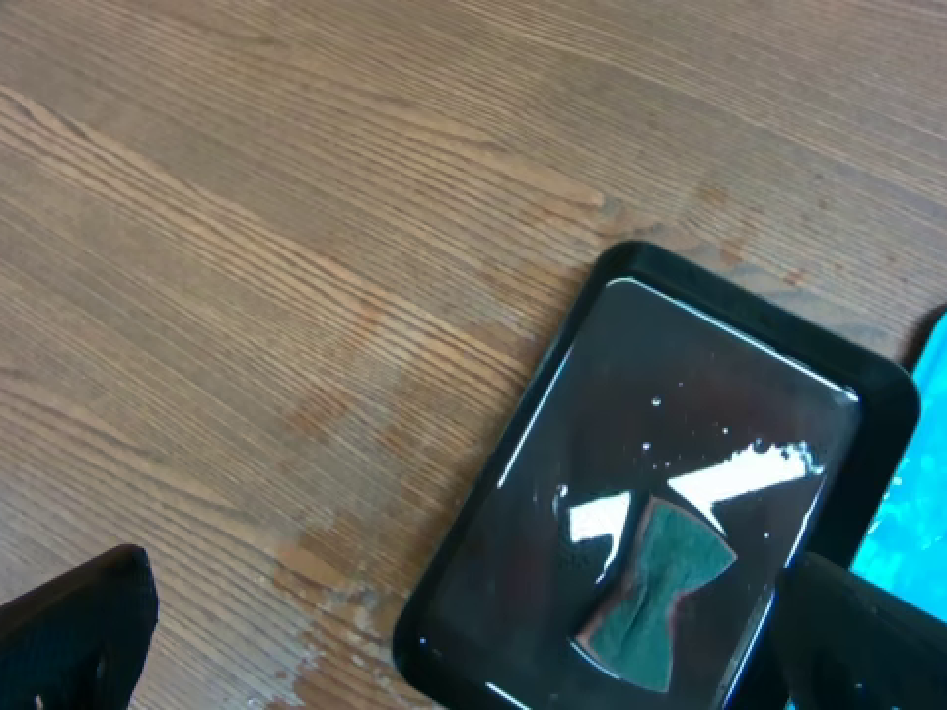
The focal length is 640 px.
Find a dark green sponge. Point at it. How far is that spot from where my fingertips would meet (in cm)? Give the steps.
Where the fingertips would meet: at (459, 583), depth ≈ 9.5 cm
Dark green sponge: at (681, 553), depth ≈ 36.3 cm
Ahead = object depth - fingertip depth = 36.3 - 9.5 = 26.8 cm
Right of the fingertips ≈ 12.3 cm
Down from the fingertips ≈ 7.8 cm
Total distance = sqrt(ahead^2 + right^2 + down^2) = sqrt(26.8^2 + 12.3^2 + 7.8^2) = 30.5 cm
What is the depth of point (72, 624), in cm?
7.5
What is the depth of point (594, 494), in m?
0.37
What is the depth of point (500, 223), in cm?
41.3
